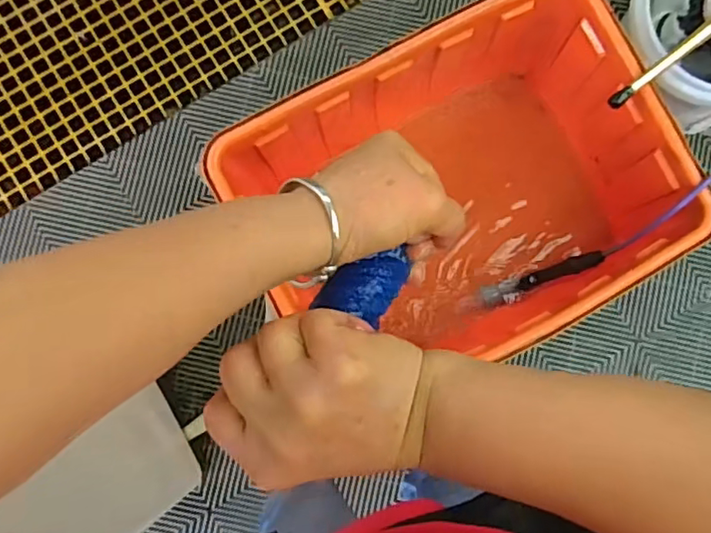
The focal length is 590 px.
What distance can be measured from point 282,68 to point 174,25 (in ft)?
0.952

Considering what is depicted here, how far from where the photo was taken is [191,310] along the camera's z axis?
251 millimetres

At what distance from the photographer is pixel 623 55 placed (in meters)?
0.978

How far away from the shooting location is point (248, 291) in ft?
0.870

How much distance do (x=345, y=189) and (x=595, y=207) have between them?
1122 mm

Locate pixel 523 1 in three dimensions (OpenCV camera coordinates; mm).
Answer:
(298, -465, 1033)

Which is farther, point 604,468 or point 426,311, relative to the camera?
point 426,311

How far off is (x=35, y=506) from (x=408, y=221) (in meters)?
0.637

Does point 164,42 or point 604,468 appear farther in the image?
point 164,42

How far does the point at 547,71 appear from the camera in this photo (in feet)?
3.920

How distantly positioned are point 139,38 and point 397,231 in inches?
53.84

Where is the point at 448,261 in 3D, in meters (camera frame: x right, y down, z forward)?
(0.202, -0.011, 1.261)

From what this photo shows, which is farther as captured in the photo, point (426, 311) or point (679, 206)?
point (426, 311)

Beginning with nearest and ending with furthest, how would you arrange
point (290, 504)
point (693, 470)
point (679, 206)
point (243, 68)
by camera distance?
point (693, 470), point (290, 504), point (679, 206), point (243, 68)

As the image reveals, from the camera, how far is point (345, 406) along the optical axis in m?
0.256

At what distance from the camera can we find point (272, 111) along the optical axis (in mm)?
1018

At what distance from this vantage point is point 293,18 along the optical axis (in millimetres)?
1431

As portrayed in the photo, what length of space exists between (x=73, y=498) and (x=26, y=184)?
92.6 centimetres

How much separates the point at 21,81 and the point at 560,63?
3.969ft

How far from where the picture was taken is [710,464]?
217 mm

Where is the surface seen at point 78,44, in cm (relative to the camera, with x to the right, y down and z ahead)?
(-64.4, -51.8, 146.0)

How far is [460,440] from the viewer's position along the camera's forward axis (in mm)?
259

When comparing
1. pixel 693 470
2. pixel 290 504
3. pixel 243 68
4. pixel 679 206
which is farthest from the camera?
pixel 243 68
